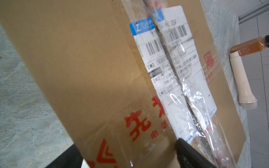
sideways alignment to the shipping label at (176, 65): right: 5.4 centimeters
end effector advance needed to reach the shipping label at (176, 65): 4.3 centimeters
